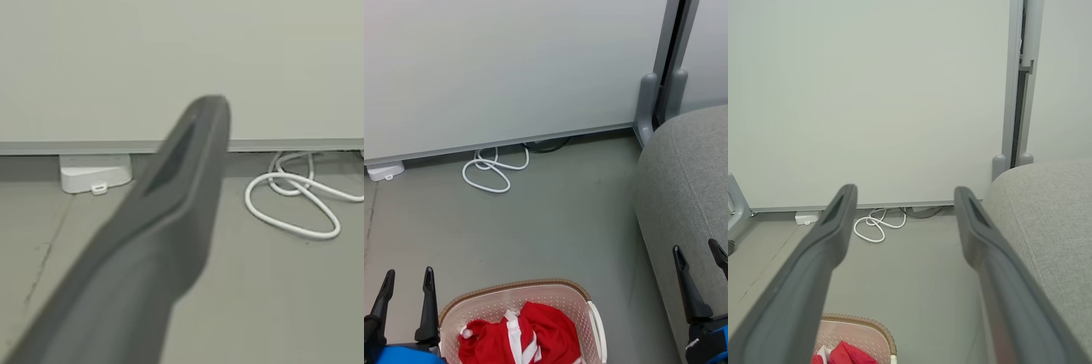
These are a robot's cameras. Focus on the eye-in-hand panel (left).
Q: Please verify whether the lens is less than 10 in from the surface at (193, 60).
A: No
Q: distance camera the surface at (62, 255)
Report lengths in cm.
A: Estimated at 80.3 cm.
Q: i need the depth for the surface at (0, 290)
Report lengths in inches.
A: Close to 30.3 in.
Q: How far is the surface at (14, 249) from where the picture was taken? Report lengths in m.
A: The depth is 0.820 m.
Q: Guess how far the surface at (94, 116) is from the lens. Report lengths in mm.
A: Estimated at 827 mm.
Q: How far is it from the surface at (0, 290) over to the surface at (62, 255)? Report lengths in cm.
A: I get 7.3 cm.
